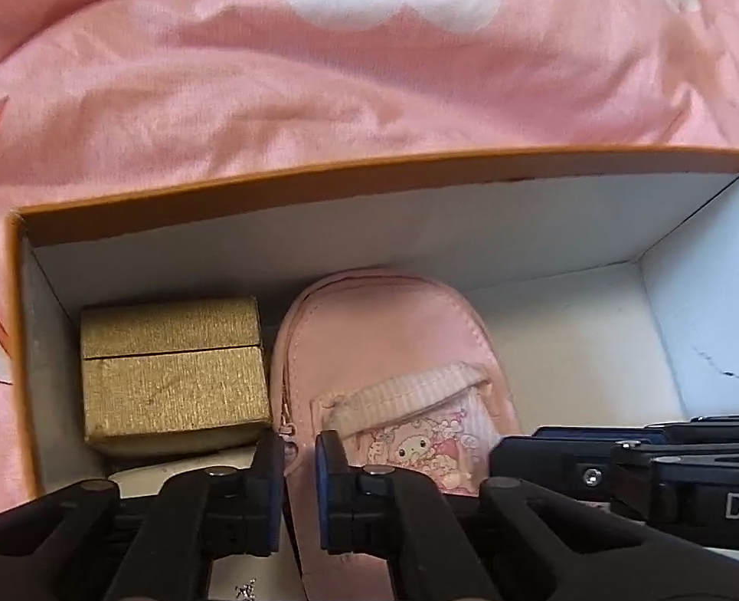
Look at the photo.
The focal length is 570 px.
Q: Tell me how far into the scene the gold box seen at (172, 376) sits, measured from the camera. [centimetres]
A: 16.5cm
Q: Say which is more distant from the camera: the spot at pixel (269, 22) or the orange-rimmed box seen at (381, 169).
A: The spot at pixel (269, 22)
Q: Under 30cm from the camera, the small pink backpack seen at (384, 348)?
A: Yes
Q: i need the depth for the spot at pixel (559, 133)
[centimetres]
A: 33.5cm
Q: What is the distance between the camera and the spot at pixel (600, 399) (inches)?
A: 10.7in
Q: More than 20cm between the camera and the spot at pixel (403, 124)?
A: Yes
